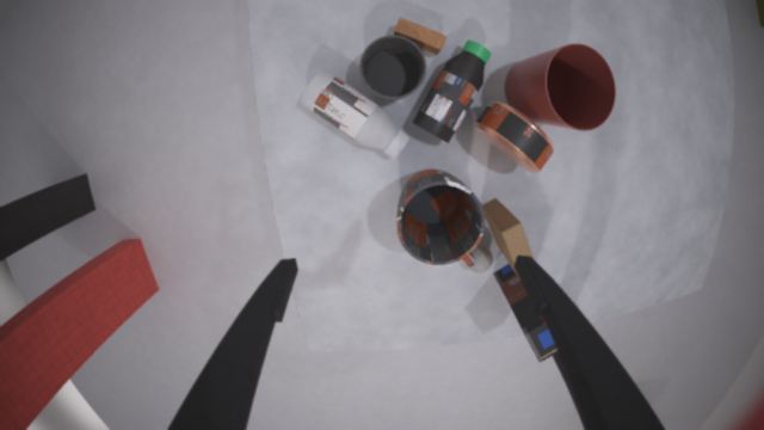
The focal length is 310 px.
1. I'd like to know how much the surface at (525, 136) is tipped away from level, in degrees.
roughly 9°
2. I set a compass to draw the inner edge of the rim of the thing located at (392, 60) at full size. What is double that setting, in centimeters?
roughly 6 centimeters
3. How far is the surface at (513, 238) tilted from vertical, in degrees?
roughly 90°
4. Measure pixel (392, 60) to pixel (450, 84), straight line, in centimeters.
roughly 8 centimeters
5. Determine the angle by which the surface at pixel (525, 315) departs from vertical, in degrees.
roughly 0°
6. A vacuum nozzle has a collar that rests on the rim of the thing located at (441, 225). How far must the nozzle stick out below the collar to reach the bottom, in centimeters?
roughly 9 centimeters
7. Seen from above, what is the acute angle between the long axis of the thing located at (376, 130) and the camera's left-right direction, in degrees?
roughly 36°
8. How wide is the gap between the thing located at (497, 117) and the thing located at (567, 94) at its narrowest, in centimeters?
roughly 1 centimeter
